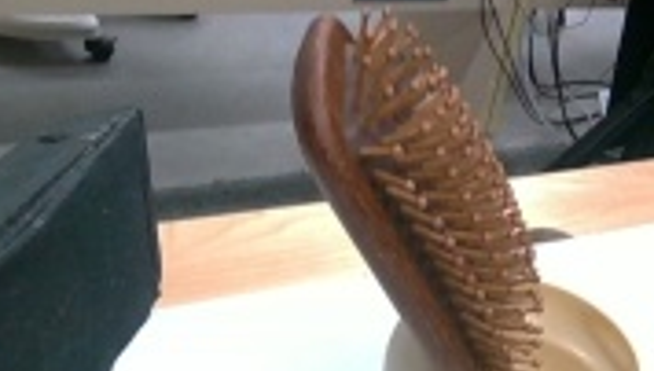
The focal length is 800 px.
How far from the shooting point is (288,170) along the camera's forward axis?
1.634 m

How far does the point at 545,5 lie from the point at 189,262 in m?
1.384

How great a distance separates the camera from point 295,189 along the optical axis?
5.177 feet

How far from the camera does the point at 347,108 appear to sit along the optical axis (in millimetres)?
209

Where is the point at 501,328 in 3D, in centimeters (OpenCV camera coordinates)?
(5.1, 4.1, 23.3)

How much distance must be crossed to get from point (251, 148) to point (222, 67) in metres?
0.356

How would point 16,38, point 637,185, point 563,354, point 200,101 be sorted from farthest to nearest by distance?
1. point 16,38
2. point 200,101
3. point 637,185
4. point 563,354

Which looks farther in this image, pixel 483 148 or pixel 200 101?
pixel 200 101

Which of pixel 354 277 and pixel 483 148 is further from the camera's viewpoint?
pixel 354 277

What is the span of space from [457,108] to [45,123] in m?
1.577

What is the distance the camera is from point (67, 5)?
1397 millimetres

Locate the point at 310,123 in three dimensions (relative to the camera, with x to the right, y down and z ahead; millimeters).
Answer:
(-4, -16, 201)

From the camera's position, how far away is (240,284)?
465 millimetres

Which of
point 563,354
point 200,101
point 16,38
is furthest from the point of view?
point 16,38

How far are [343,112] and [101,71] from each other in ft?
5.768

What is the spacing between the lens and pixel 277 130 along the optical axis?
5.739 feet

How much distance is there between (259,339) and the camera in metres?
0.418

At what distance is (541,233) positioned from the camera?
520 mm

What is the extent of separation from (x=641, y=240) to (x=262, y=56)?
1600 mm

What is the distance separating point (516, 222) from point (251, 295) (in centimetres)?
23.1

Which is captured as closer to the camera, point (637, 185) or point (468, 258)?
point (468, 258)

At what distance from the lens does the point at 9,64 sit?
186.0cm

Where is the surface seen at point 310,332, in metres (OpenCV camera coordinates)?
(-0.007, 0.074, 0.425)
